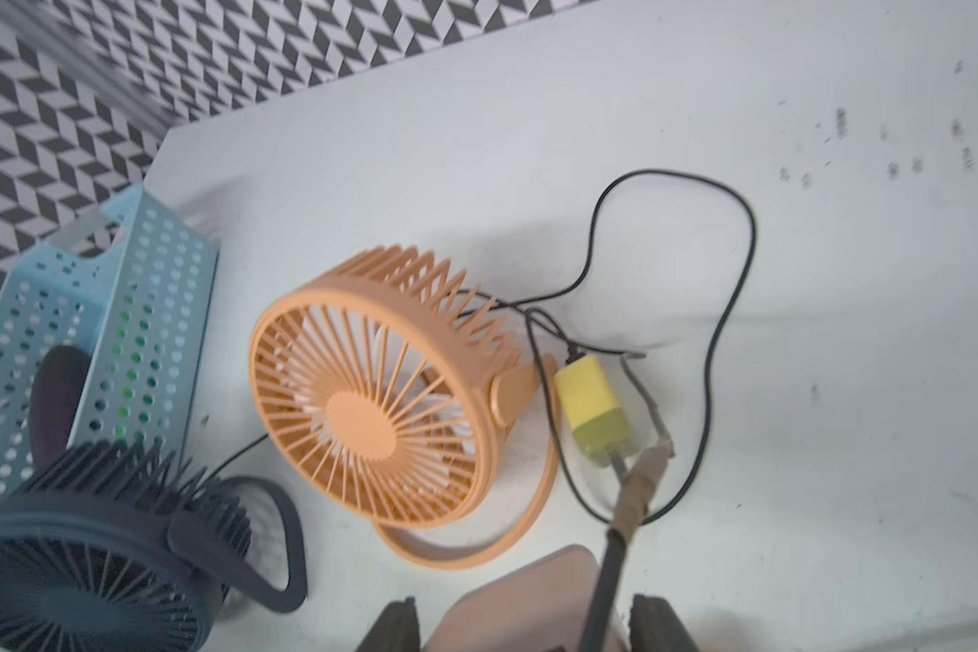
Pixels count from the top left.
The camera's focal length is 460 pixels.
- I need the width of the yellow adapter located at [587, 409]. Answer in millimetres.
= 26
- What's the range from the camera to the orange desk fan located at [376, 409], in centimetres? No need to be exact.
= 21
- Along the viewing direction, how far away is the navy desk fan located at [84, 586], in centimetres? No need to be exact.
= 24
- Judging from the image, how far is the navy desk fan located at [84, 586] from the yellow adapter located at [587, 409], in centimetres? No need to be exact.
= 27
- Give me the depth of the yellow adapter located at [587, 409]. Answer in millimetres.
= 225
